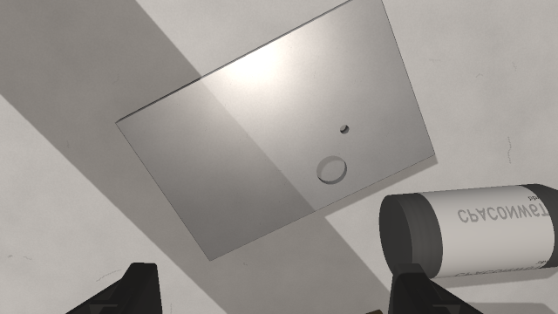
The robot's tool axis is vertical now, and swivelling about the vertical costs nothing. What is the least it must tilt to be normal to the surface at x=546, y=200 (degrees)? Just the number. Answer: 66
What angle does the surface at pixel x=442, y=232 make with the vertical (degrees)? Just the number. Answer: 55
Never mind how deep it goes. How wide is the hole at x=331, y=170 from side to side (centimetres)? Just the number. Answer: 1.7
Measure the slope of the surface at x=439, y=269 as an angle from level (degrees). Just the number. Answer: 18
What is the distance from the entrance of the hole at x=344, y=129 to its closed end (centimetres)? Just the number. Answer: 0.7
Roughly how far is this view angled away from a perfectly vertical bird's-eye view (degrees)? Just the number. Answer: 20
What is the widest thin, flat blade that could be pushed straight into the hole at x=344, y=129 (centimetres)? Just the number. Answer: 0.5
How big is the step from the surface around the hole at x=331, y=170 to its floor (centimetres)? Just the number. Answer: 0.5
